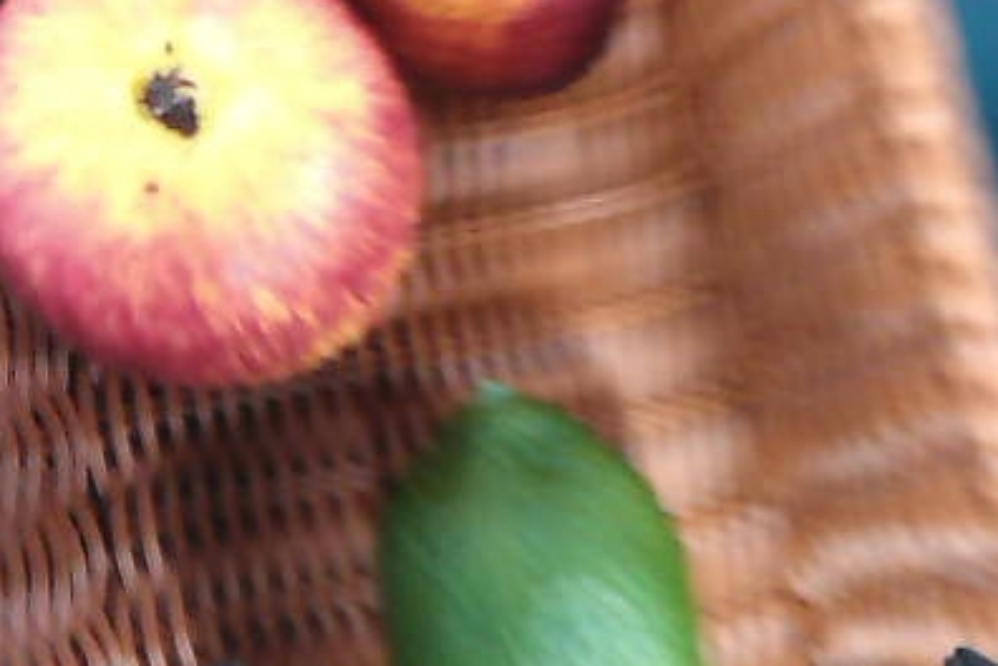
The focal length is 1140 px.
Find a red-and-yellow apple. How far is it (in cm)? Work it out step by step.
Location: (187, 140)
Opposite edges: (38, 309), (341, 6)
Apparent span = √((341 - 38)² + (309 - 6)²) = 429 px
Real span ≈ 6.5 cm
Distance = focal length × real span / apparent span = 1140 × 6.5 / 429 = 17.3 cm
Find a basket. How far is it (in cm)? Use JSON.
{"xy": [729, 245], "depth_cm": 24.1}
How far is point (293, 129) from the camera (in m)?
0.170
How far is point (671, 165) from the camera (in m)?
0.250
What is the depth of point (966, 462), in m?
0.199
